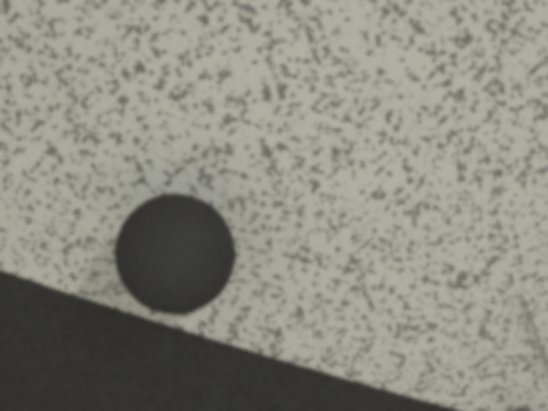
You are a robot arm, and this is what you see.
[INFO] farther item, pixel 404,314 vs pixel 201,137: pixel 404,314
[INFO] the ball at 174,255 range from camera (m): 0.202
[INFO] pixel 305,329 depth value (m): 0.265
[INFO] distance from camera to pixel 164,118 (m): 0.225
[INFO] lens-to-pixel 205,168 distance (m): 0.233
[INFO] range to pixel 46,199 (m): 0.236
